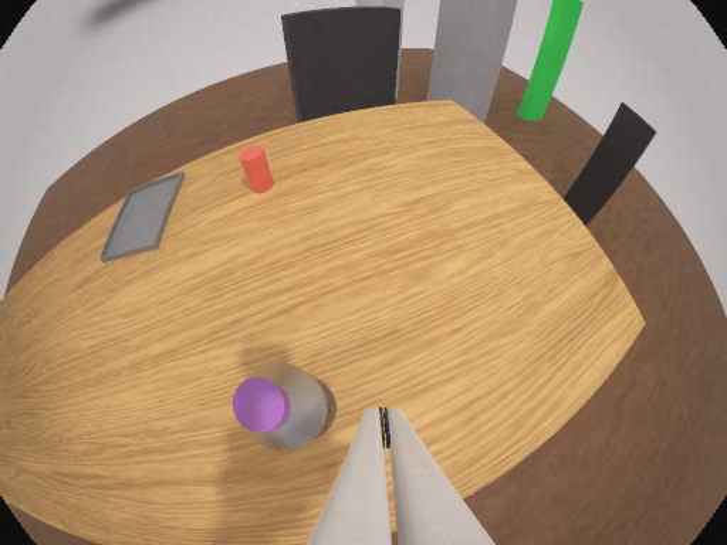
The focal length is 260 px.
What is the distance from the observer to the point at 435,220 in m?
0.340

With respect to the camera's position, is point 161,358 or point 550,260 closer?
point 161,358

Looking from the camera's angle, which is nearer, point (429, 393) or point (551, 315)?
point (429, 393)

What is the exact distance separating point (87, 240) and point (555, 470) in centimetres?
183.8

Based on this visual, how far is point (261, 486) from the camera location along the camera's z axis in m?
0.185

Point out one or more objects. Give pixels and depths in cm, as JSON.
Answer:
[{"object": "tray", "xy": [142, 217], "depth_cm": 35.2}, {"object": "bottle", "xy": [273, 406], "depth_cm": 11.9}, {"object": "cylinder", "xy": [257, 169], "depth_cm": 33.0}]

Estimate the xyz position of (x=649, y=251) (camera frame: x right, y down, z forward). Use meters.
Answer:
(2.585, -0.186, 1.376)

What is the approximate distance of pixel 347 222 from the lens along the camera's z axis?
1.107ft

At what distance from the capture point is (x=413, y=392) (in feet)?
0.776

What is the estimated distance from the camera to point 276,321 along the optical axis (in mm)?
272

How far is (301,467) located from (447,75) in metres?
2.299

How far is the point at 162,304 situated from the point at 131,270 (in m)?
0.112

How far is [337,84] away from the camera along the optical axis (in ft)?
5.448

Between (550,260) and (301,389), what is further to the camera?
(550,260)

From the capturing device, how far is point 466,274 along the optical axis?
11.80 inches

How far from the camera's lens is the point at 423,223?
1.105 ft

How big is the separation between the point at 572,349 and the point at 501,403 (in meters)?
0.126

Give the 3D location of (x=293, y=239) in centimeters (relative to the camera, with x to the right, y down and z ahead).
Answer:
(-8.9, -4.2, 32.5)
